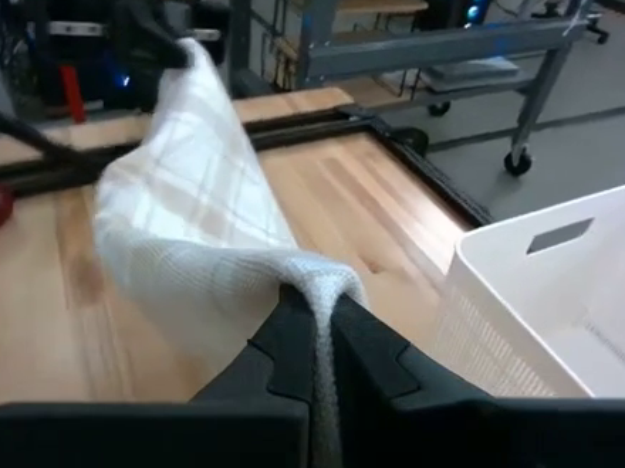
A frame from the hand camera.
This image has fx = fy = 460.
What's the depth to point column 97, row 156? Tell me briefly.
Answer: 26.7 inches.
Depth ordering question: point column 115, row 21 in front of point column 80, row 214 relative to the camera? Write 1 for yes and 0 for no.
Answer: 1
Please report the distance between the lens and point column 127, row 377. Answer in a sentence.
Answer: It's 18.5 inches away.
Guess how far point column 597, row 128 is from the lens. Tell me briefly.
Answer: About 101.9 inches.
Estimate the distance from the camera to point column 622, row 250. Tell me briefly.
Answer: Around 19.9 inches.
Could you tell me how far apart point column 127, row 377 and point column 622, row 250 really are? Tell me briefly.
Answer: Approximately 21.2 inches.
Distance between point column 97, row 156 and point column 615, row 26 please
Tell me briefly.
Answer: Around 183.1 inches, point to point.
